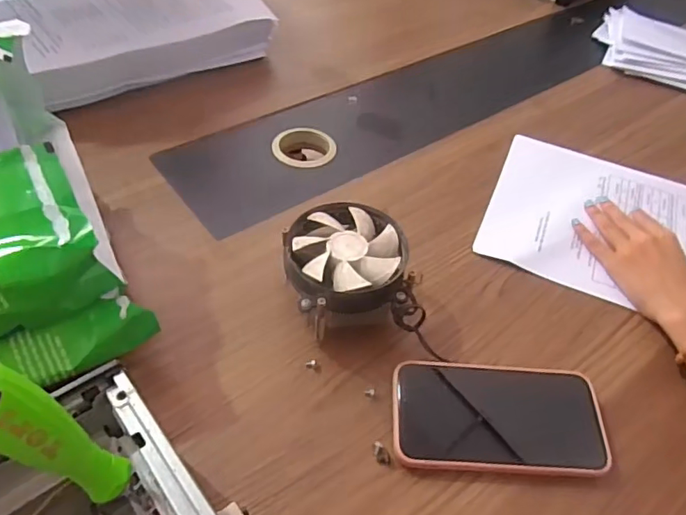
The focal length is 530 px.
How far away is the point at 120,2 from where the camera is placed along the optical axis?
2.251 ft

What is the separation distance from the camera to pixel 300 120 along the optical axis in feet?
2.150

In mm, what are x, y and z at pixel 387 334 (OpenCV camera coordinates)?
(37, 63, 430)

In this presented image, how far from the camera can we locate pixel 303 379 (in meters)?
0.403

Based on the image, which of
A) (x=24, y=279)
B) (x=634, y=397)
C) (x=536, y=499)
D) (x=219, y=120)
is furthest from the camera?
(x=219, y=120)

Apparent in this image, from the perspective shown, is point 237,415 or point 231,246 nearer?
point 237,415

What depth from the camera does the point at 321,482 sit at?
1.161ft

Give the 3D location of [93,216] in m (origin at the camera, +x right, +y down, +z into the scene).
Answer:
(-0.193, -0.031, 0.415)

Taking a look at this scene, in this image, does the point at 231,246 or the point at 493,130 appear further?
the point at 493,130

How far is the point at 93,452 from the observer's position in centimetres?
25.3

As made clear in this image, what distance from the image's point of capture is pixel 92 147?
55.7 cm

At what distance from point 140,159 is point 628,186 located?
1.761 ft

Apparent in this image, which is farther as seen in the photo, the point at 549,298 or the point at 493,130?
the point at 493,130

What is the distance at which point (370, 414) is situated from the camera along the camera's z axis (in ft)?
1.266

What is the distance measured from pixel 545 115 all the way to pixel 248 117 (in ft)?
1.251

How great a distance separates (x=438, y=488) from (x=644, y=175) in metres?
0.455

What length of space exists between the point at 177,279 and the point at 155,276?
19mm

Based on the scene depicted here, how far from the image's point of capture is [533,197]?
0.562m

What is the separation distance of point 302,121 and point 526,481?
47.2 centimetres

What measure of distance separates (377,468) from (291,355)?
11.0 cm

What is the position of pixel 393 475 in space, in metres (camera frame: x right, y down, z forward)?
(0.035, 0.150, 0.356)

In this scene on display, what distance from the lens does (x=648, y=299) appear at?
45.7cm

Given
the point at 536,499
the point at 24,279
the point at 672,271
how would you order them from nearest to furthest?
the point at 24,279 → the point at 536,499 → the point at 672,271
